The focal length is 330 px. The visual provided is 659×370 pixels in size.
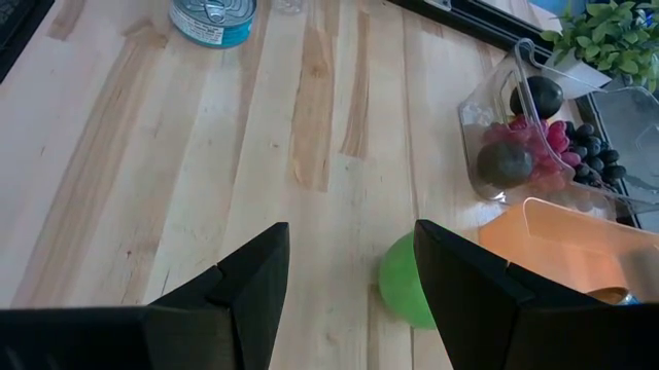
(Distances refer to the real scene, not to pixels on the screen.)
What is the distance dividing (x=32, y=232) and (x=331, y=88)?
29.3 centimetres

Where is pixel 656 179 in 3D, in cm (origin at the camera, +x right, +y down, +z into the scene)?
(42.9, -0.3, 43.3)

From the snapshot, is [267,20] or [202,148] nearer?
[202,148]

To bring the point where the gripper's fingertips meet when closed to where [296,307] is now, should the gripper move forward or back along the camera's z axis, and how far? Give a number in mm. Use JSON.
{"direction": "forward", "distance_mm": 162}

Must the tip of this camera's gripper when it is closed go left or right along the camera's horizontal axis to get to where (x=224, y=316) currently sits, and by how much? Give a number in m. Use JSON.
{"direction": "left", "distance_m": 0.028}

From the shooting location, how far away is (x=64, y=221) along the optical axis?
9.30 inches

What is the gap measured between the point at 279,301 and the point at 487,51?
57.9 cm

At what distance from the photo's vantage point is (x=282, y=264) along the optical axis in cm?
9.3

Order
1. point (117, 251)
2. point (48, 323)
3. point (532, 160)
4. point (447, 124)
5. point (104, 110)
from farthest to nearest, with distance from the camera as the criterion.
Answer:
point (447, 124), point (532, 160), point (104, 110), point (117, 251), point (48, 323)

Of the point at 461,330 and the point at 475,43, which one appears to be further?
the point at 475,43

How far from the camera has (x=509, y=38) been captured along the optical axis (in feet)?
1.79

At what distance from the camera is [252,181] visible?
30.1 centimetres

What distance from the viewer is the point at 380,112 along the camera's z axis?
1.296 ft

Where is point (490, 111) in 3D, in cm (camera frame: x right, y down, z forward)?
(19.2, -8.4, 39.5)

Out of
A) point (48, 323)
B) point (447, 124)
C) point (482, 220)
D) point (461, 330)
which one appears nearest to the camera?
point (48, 323)

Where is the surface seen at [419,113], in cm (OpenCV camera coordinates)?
(11.5, -8.6, 41.9)

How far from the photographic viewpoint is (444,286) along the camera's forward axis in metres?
0.09

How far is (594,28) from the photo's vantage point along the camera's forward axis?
46.7 cm

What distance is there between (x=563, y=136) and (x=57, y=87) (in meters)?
0.50

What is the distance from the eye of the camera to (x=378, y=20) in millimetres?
467

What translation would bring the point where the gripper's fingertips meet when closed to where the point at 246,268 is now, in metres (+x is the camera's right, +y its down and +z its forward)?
(-0.028, 0.000, -0.037)

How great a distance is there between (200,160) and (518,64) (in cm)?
33.6

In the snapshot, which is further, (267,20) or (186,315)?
(267,20)

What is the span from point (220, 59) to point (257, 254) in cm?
31.2

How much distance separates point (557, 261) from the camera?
1.319 ft

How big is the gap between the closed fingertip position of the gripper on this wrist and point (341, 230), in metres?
0.21

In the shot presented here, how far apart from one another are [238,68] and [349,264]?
0.742 ft
